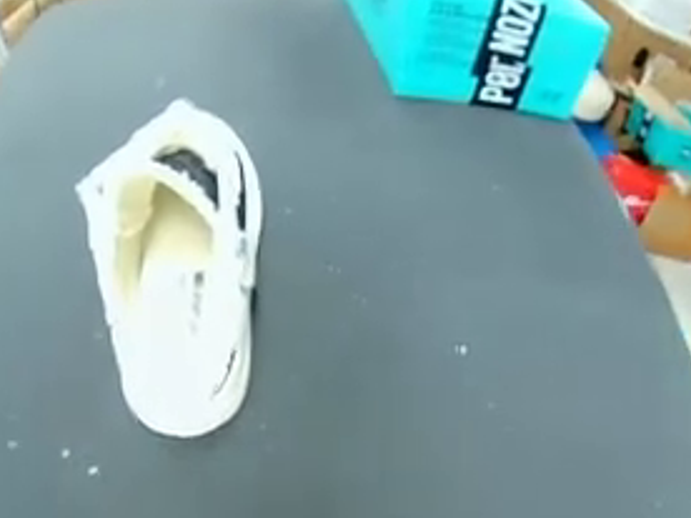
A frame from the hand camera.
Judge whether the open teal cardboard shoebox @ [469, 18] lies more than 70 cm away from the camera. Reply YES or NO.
NO
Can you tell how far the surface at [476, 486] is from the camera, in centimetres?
About 29.4 cm
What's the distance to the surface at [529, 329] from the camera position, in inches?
About 14.9 in
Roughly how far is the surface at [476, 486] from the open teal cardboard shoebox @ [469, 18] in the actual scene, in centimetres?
About 42.6 cm
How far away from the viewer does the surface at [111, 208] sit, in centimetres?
About 27.6 cm
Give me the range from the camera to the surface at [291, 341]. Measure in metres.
About 0.340 m
